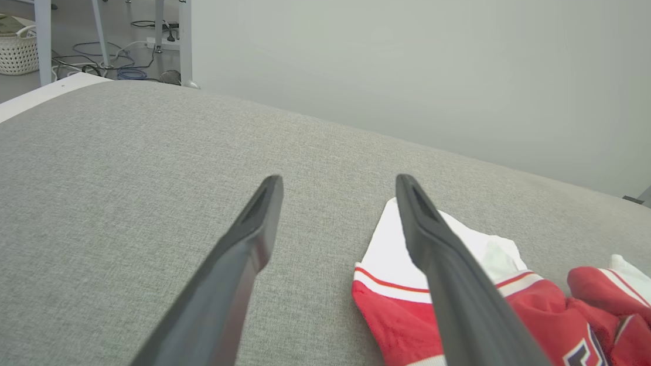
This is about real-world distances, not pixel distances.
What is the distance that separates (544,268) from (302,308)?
9.83 inches

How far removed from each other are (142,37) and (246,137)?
1703 mm

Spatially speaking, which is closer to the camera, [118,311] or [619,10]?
[118,311]

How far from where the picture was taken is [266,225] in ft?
0.276

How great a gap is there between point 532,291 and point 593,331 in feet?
0.132

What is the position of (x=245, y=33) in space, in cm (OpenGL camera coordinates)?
(-17.6, 33.0, -60.5)

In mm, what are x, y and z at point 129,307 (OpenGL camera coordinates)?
(-121, -77, -178)

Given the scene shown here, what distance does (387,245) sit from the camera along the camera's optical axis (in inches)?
10.06

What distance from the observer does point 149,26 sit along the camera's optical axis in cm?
171.0

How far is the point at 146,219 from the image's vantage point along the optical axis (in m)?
0.224

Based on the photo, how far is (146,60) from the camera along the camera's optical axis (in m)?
1.315

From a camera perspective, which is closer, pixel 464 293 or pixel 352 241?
pixel 464 293

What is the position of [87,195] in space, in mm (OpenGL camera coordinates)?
(-194, -10, -230)

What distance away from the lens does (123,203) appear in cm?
23.2

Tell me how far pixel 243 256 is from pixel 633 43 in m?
0.803

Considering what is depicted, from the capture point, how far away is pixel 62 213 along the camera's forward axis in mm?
213

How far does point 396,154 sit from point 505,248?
177mm

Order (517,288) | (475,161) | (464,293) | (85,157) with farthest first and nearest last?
(475,161) > (85,157) > (517,288) > (464,293)

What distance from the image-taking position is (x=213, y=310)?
63 millimetres

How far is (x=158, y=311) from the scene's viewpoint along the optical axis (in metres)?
0.180

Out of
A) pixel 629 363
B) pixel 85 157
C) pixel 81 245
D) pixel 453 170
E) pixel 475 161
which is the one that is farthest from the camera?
pixel 475 161

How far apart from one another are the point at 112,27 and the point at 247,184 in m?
1.965

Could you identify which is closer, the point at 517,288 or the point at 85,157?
the point at 517,288
